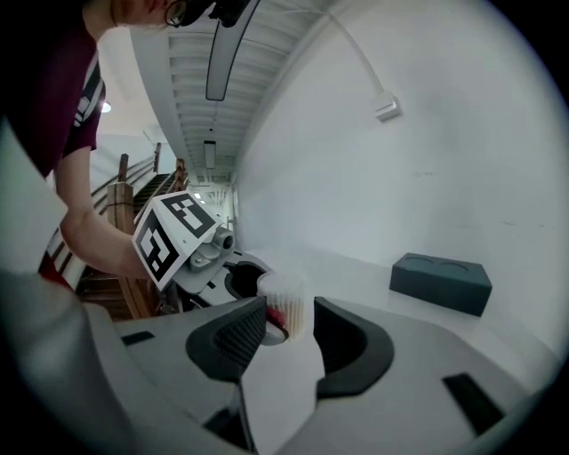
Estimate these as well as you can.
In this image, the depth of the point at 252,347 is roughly 3.1 in.
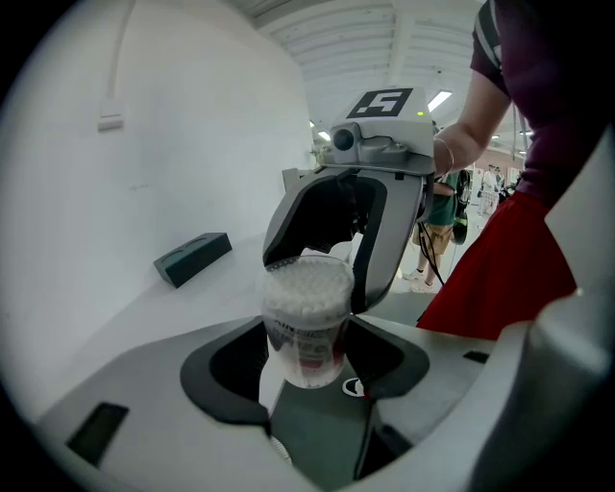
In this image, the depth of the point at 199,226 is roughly 20.2 in.
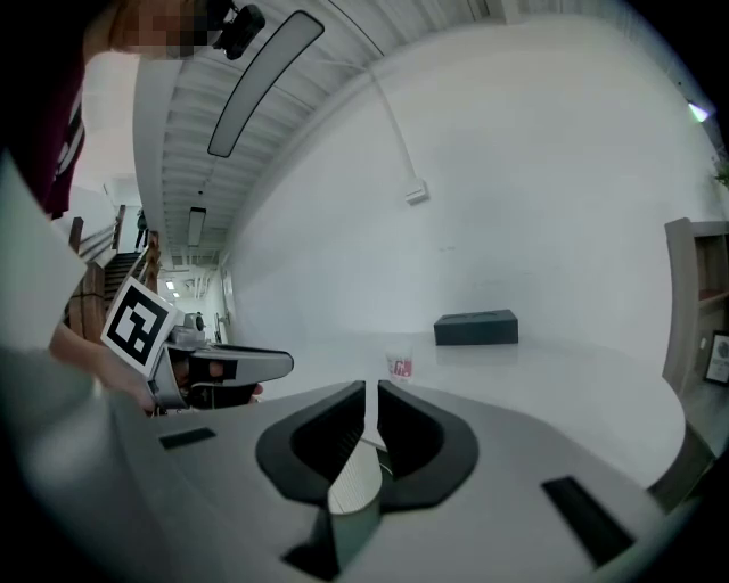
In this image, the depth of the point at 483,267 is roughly 20.9 in.
